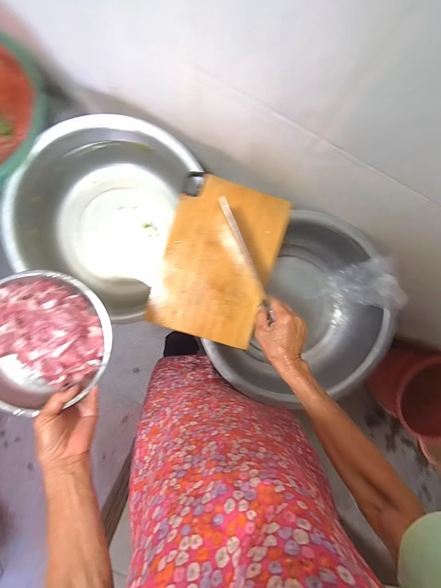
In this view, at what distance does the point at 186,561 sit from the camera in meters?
0.19

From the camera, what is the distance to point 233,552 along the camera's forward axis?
187 millimetres

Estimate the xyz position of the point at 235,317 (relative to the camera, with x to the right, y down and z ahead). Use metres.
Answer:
(0.032, 0.050, 0.561)

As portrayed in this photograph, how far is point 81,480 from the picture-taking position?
34.7 cm

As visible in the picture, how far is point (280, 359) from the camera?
16.44 inches

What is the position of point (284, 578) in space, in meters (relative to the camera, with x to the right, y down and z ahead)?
(0.034, 0.150, 0.139)

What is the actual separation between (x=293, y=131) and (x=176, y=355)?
1.888 ft

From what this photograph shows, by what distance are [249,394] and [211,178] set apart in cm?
46.7

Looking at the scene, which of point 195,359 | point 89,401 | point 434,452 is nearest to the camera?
point 89,401

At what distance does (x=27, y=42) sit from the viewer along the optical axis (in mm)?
552

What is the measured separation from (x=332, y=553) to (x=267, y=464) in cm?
10.8

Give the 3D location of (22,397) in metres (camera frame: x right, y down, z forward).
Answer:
(-0.299, 0.156, 0.399)

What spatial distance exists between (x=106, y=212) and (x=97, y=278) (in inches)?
6.31

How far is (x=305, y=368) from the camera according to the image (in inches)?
16.44

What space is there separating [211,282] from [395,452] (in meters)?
1.36

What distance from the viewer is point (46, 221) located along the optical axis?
589 millimetres

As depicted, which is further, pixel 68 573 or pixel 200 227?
pixel 200 227

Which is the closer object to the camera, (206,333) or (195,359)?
(206,333)

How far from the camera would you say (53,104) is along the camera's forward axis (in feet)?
2.10

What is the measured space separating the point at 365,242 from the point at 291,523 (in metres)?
0.56

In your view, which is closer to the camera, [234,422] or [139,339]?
[234,422]

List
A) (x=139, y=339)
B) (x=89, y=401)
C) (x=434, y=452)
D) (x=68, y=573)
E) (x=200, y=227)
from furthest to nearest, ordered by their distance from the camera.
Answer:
(x=434, y=452)
(x=139, y=339)
(x=200, y=227)
(x=89, y=401)
(x=68, y=573)

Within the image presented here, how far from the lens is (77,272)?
2.102 ft
